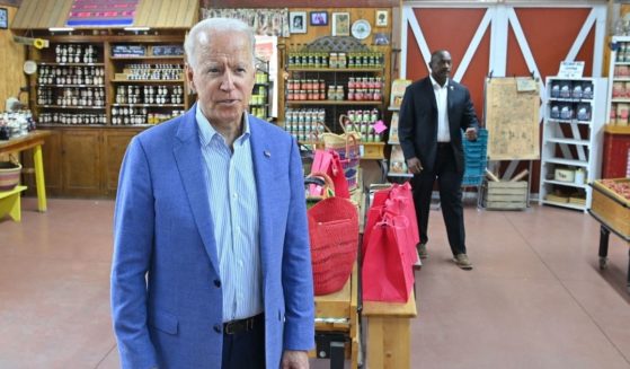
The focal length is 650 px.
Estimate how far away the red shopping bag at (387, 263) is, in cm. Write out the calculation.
Edge pixels: (388, 213), (383, 302)
True span ≈ 40.0 cm
Span in the image = √((388 − 383)² + (302 − 213)²) = 89 px
Distance from the camera = focal length × true span / span in the image = 650 × 40.0 / 89 = 292.1 cm
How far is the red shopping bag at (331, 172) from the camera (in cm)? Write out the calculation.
Edge pixels: (320, 149), (334, 196)
True span ≈ 27.3 cm
Span in the image = √((334 − 320)² + (196 − 149)²) = 49 px
Distance from the camera = focal length × true span / span in the image = 650 × 27.3 / 49 = 362.1 cm
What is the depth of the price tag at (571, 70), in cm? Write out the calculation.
Edge pixels: (558, 69), (584, 69)
True span ≈ 31.6 cm
Span in the image = 584 − 558 = 26 px
Distance from the camera = focal length × true span / span in the image = 650 × 31.6 / 26 = 790.0 cm
